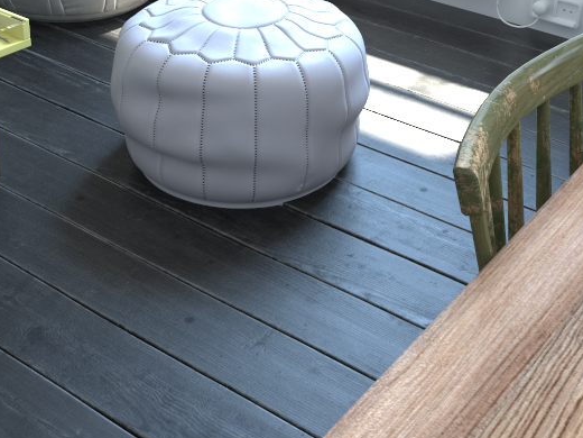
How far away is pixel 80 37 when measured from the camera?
9.99ft

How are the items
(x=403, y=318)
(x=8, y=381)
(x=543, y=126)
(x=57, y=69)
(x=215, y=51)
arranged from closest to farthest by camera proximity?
(x=543, y=126), (x=8, y=381), (x=403, y=318), (x=215, y=51), (x=57, y=69)

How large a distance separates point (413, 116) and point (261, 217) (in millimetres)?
637

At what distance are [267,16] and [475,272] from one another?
2.43 ft

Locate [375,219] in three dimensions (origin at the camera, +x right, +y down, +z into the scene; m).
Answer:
(0.19, 0.00, 2.26)

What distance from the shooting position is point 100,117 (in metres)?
2.62

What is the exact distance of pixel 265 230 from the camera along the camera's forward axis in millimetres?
2214

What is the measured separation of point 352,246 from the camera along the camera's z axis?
2171 millimetres

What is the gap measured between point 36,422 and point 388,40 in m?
1.78

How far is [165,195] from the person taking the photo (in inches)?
91.3

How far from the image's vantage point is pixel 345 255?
2.14m

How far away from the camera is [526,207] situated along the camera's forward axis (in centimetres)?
232

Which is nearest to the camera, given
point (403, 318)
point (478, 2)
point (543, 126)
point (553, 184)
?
point (543, 126)

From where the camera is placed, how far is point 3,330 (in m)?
1.93

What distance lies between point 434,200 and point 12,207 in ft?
3.15

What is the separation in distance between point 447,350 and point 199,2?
5.43 feet

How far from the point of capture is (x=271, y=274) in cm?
208

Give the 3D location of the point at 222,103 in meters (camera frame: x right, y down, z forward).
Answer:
(-0.15, -0.24, 2.10)

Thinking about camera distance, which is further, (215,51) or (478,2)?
(478,2)

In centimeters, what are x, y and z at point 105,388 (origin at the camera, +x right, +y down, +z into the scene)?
(-32, 29, 181)

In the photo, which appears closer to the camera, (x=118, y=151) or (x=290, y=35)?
(x=290, y=35)

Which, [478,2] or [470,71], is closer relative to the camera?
[470,71]

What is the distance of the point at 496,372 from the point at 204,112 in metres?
1.40
